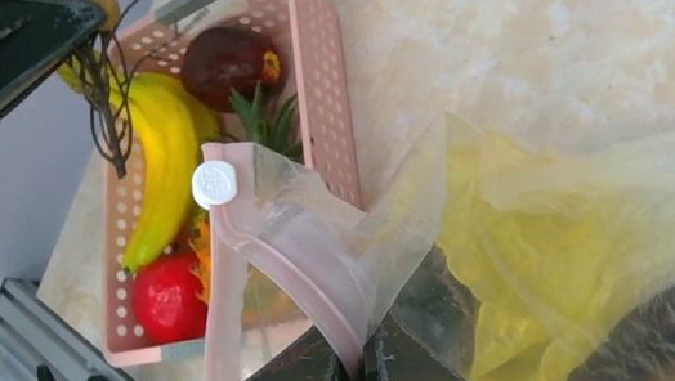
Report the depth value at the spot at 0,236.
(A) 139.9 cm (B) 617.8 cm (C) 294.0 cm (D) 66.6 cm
D
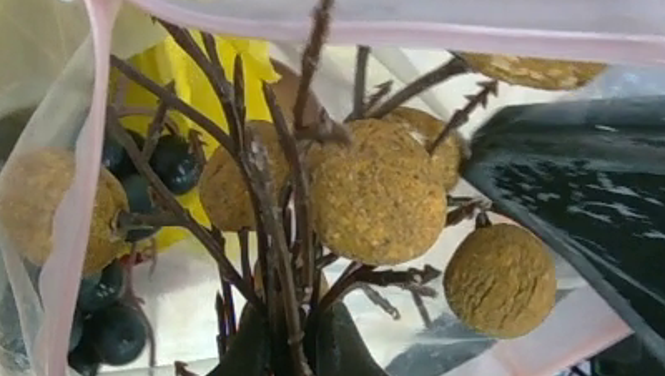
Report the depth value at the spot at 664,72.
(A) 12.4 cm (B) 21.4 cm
A
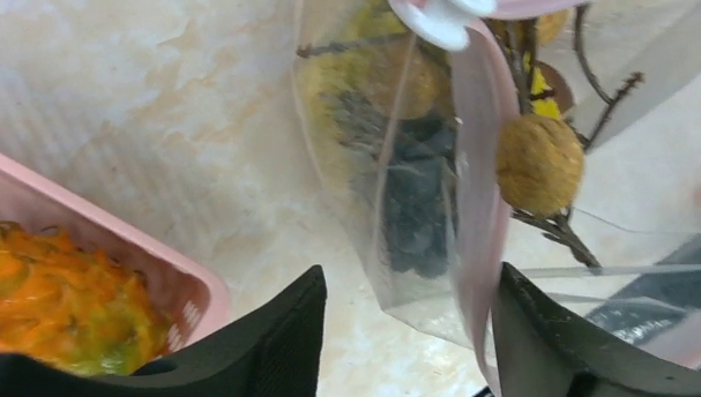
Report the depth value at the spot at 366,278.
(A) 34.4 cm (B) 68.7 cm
A
